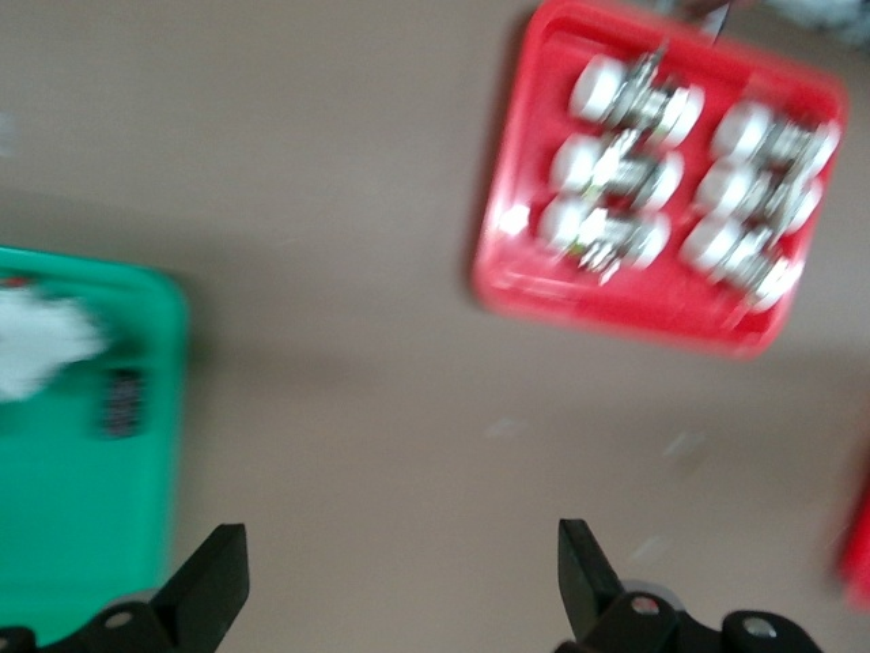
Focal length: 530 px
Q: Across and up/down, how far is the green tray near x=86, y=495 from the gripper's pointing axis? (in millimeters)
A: left: 289 millimeters, down: 100 millimeters
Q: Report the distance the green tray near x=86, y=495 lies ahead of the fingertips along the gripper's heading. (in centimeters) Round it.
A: approx. 27 centimeters
